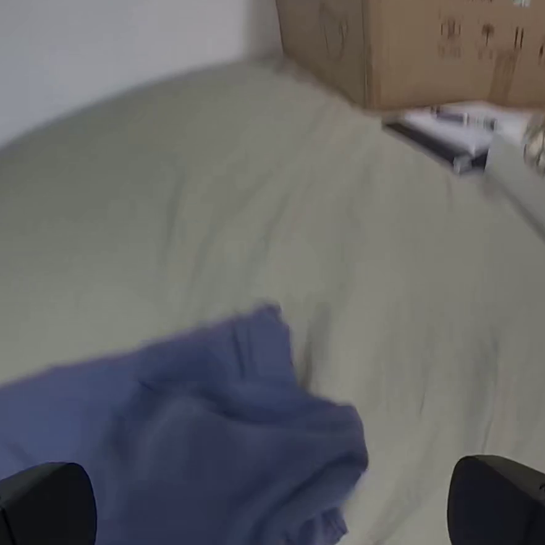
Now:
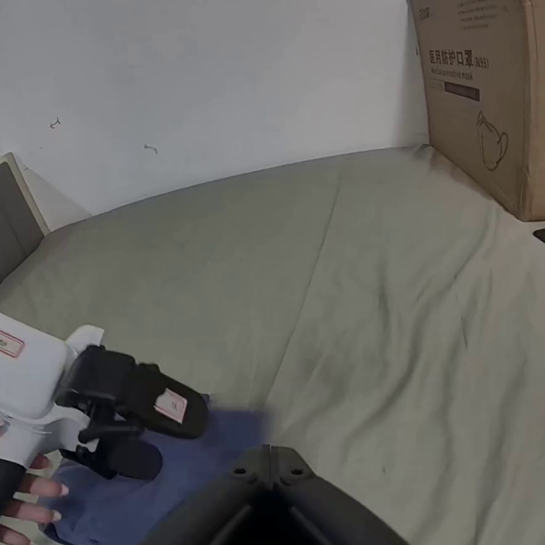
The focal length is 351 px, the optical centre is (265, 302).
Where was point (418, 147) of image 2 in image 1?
[267, 56]
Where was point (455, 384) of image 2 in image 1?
[242, 311]
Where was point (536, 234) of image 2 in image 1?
[385, 127]
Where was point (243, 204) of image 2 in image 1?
[66, 140]
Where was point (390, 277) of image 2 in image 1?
[188, 190]
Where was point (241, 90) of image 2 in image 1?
[69, 20]
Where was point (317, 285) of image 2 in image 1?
[107, 213]
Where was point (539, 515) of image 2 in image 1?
[363, 494]
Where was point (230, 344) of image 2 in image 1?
[12, 299]
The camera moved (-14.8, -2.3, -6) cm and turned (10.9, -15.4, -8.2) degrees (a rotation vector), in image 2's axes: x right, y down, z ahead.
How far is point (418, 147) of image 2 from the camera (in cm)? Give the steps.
Same point in image 1: (267, 56)
Lens distortion: too large to triangulate
Depth by eye ≈ 97.3 cm
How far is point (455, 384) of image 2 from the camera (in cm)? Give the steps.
Same point in image 1: (242, 311)
Lens distortion: too large to triangulate
Depth by eye ≈ 32.9 cm
